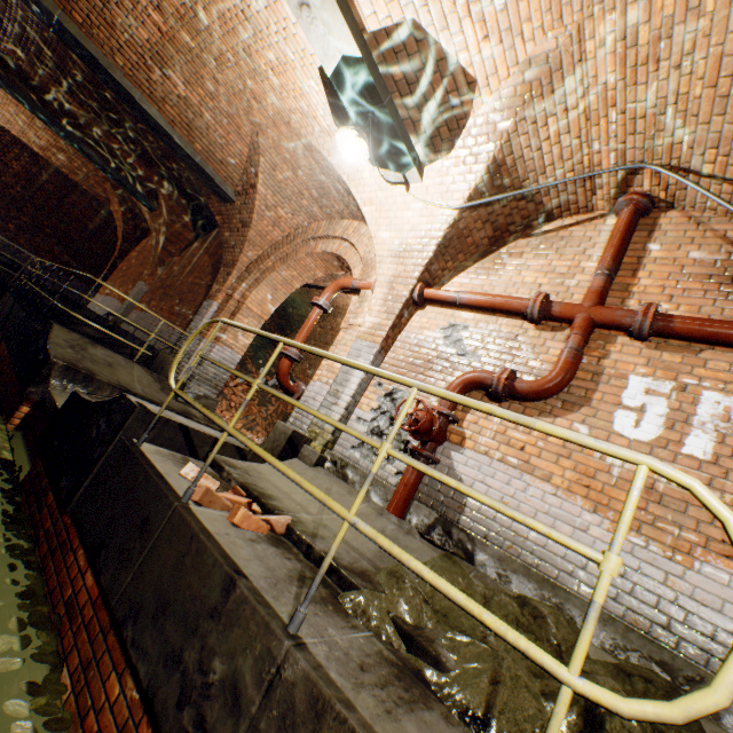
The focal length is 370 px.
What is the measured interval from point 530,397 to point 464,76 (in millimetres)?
3337

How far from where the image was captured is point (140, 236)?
14602 millimetres

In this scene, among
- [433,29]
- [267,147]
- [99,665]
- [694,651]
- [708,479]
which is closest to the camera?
[99,665]

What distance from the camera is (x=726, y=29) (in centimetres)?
265

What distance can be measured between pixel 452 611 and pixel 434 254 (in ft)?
13.3

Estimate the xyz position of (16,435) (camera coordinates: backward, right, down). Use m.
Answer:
(-5.34, -5.09, 1.01)

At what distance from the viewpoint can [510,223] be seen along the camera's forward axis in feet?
16.0

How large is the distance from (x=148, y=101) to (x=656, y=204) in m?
8.10

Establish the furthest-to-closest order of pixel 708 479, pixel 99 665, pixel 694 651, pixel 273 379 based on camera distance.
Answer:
pixel 273 379 → pixel 708 479 → pixel 694 651 → pixel 99 665

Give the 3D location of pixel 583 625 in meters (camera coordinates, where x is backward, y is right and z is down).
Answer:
(-1.18, 0.70, 0.83)

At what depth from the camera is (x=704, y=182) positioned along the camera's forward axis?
3586 mm

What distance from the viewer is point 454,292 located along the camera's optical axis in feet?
15.9

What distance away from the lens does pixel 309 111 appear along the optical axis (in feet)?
17.2

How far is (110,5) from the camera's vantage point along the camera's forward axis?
5.25 m

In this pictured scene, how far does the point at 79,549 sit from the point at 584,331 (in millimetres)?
4862

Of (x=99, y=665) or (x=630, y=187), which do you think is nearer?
(x=99, y=665)

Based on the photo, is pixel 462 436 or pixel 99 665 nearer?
pixel 99 665

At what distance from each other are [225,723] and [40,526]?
2.96 metres

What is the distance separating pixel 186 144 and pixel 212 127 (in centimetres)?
88

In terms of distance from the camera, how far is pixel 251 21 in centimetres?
442

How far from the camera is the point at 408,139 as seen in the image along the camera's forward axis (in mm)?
4461

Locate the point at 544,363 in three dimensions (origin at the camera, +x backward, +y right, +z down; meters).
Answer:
(-3.96, 1.92, -0.03)
